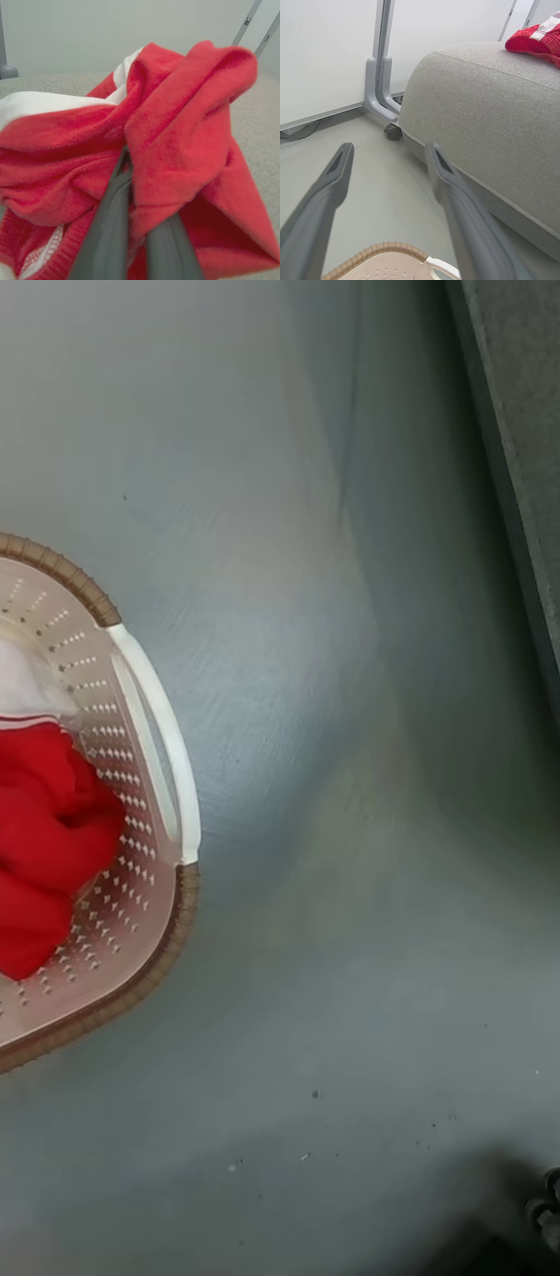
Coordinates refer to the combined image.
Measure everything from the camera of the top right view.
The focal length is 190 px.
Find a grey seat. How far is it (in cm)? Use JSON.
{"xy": [515, 127], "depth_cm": 31.7}
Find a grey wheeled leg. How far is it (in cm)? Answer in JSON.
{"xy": [371, 89], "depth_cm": 70.9}
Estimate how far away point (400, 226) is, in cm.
42.8
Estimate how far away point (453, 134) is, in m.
0.407
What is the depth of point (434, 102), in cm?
42.2
